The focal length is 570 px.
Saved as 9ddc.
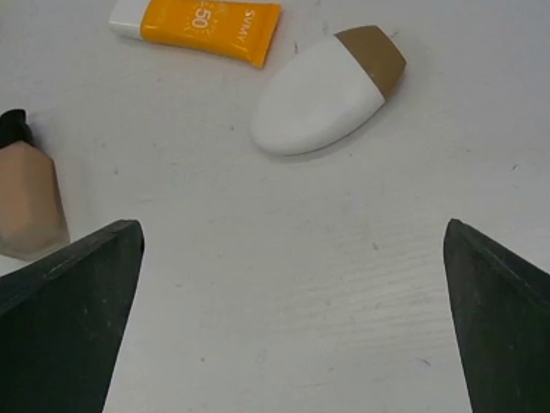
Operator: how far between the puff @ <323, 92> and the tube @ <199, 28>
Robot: 10.4 cm
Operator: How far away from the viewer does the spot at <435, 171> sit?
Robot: 31.7 cm
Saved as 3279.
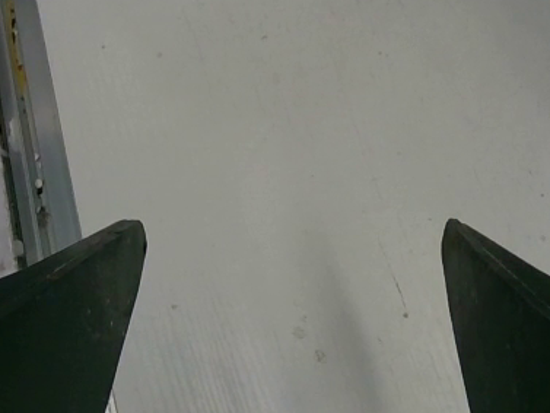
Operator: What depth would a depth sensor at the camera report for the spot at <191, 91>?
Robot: 34.4 cm
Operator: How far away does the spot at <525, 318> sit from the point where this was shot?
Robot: 9.2 cm
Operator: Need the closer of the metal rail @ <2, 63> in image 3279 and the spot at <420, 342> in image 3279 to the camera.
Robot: the spot at <420, 342> in image 3279
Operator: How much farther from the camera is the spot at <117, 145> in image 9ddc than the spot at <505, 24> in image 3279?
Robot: 5.7 cm
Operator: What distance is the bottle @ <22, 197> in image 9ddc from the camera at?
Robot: 35.8 cm
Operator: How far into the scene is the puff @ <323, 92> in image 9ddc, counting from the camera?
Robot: 32.5 cm
